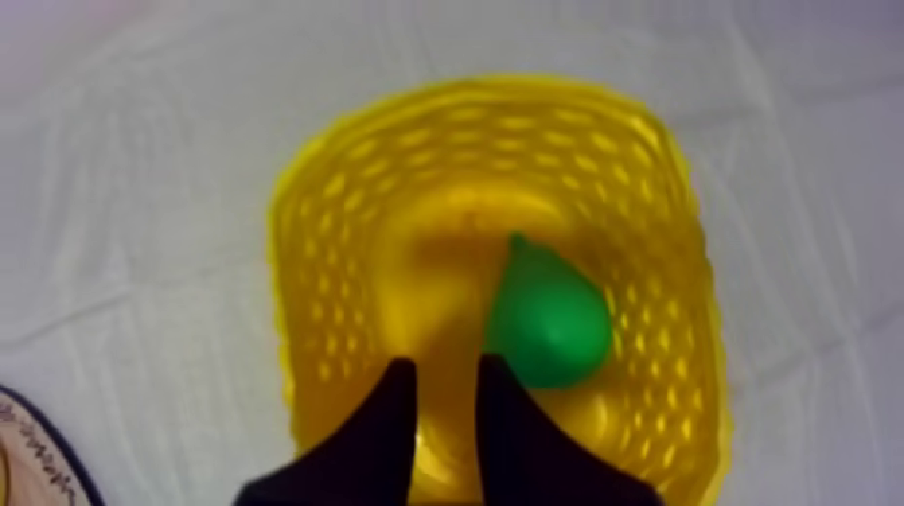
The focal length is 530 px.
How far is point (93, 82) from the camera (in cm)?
32.5
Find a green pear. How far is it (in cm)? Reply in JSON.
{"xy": [545, 323], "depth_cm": 24.3}
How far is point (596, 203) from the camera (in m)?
0.271
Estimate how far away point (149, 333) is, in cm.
29.4
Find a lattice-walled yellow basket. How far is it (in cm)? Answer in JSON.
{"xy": [324, 202], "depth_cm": 22.8}
